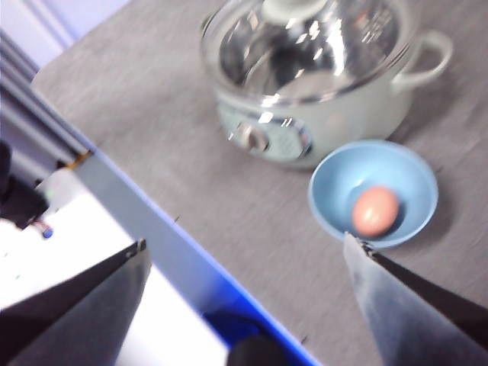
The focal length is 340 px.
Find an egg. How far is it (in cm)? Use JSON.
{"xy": [375, 211], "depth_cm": 35.1}
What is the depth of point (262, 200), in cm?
43.9
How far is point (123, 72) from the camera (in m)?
0.66
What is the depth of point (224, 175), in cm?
47.5
